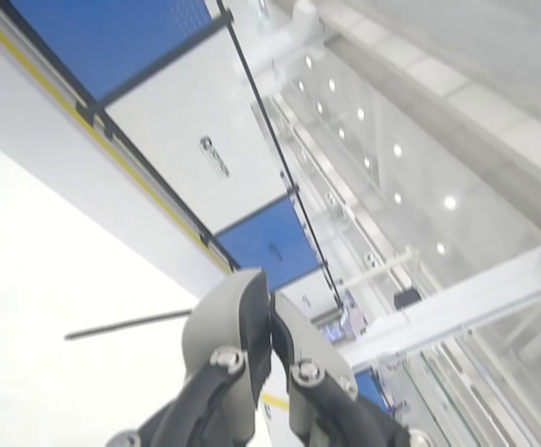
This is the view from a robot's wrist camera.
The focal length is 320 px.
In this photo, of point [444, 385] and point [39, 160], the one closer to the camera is point [39, 160].
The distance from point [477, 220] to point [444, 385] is 2.35 meters.
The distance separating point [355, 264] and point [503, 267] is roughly 2.25 meters.
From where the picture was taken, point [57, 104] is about 1.62 meters away.
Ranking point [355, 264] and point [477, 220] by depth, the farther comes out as point [355, 264].
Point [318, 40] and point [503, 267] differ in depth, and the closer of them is point [503, 267].
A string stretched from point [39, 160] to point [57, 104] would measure 0.48 meters.
